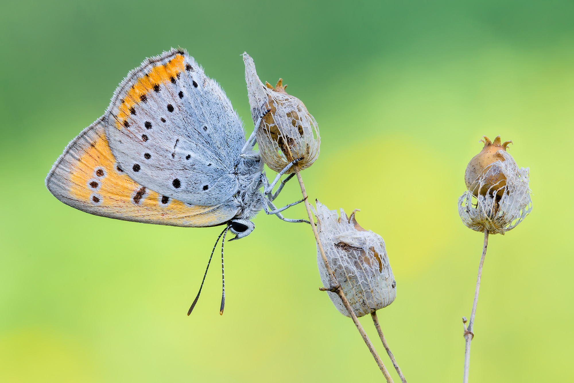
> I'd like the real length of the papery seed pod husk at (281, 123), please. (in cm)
1.2 cm
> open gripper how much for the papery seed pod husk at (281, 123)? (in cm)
0.5 cm
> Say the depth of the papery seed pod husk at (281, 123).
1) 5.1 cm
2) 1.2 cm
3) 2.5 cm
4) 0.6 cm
1) 5.1 cm
